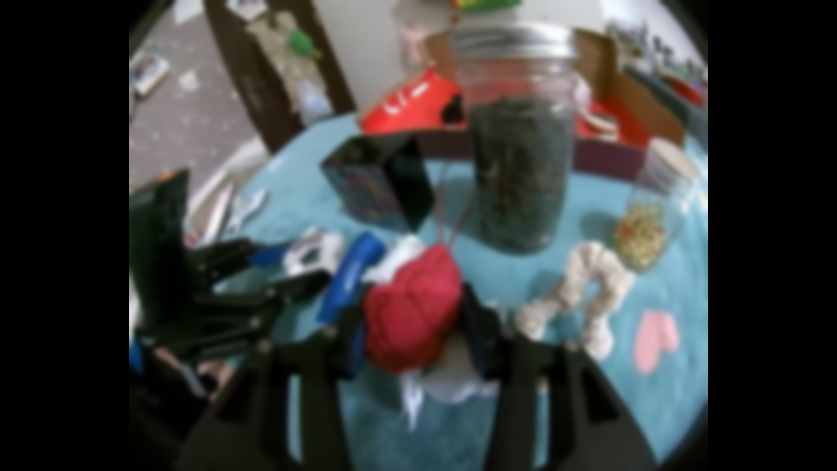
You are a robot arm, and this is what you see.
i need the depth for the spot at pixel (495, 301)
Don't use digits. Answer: Four inches
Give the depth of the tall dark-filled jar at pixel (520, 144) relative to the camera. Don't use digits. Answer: Three inches
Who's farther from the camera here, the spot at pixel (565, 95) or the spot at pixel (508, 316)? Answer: The spot at pixel (508, 316)
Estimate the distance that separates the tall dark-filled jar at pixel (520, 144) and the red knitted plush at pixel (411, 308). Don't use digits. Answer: Three inches
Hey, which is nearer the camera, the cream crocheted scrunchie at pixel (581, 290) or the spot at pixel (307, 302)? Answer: The cream crocheted scrunchie at pixel (581, 290)
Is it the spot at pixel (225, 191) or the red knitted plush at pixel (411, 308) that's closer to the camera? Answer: The red knitted plush at pixel (411, 308)
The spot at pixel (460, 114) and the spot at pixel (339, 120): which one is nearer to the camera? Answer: The spot at pixel (460, 114)
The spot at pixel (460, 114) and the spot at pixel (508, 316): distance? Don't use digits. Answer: Ten inches
